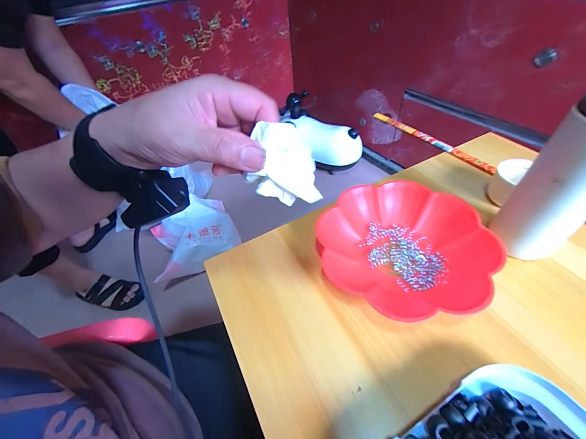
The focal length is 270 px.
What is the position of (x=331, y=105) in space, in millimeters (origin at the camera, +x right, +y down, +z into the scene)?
(245, -726, 1701)

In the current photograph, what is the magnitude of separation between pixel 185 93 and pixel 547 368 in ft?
1.31

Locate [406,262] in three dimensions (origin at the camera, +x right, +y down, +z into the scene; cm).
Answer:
(14.6, 5.6, 34.5)

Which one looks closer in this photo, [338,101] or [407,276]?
[407,276]

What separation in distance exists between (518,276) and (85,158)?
466 millimetres

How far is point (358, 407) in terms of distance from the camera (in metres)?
0.25

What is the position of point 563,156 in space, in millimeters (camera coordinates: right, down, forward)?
(255, -59, 252)

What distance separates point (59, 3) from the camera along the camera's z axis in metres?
1.00

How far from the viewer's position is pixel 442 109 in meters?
0.98

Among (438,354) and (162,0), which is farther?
(162,0)

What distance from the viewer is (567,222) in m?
0.29

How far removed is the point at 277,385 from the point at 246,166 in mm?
218

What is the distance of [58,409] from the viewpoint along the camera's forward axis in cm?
17.4

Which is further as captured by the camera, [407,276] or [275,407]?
[407,276]

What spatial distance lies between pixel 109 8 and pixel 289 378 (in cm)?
143.4

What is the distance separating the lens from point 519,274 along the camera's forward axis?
324 millimetres

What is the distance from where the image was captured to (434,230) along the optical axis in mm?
365

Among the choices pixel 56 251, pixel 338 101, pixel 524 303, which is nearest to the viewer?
pixel 524 303

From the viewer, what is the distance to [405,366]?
270 mm

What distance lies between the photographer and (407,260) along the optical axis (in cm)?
34.6

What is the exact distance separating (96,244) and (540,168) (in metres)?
1.42

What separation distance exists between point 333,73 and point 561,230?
1.51 metres

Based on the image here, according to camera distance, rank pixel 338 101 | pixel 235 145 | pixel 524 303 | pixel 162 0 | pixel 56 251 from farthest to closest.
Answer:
pixel 338 101
pixel 162 0
pixel 56 251
pixel 524 303
pixel 235 145
